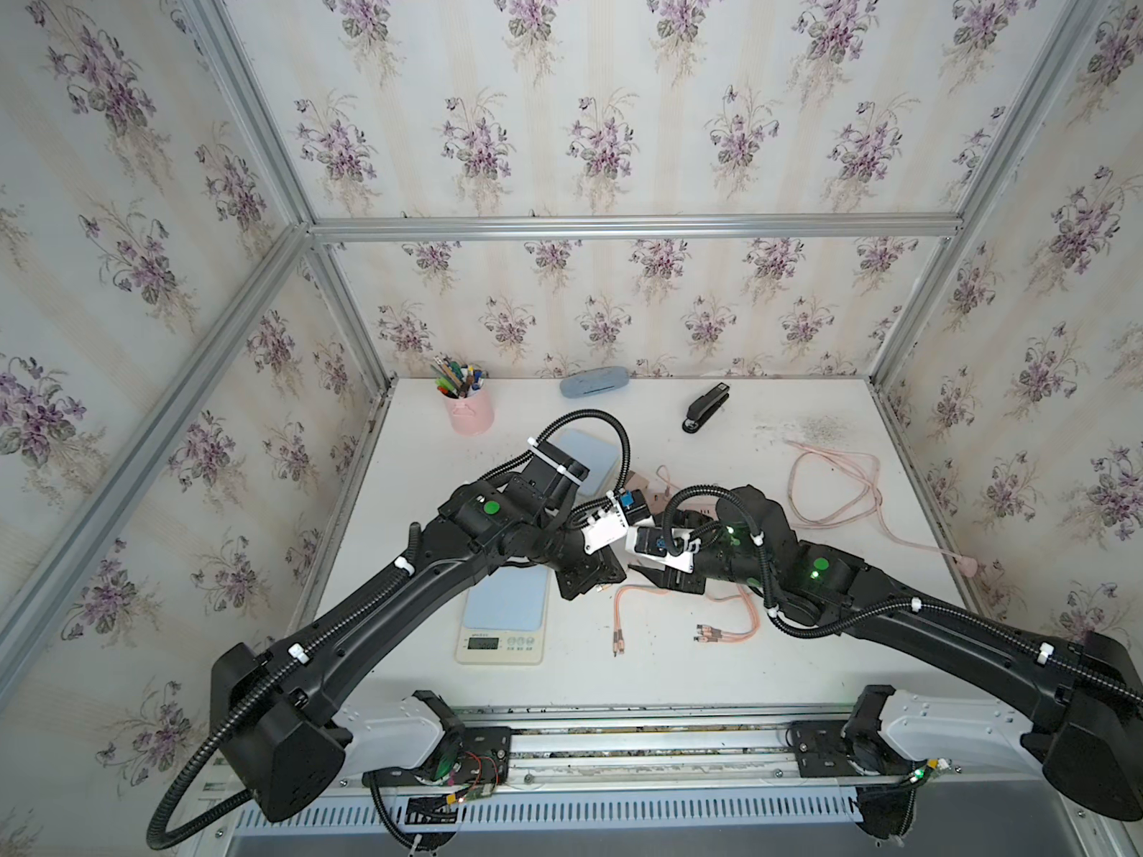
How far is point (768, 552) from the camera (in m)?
0.557
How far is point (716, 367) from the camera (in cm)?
124.4
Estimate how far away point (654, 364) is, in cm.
124.0
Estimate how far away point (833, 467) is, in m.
1.061
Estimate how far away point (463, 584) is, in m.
0.493
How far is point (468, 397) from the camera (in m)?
1.034
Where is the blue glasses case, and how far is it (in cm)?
(594, 380), 118.1 cm
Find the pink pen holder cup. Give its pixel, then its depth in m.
(474, 415), 1.055 m
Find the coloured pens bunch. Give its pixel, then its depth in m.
(458, 382), 1.073 m
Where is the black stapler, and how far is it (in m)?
(701, 410), 1.104 m
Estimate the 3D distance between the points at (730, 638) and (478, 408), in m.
0.630
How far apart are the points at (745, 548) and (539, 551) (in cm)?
22.7
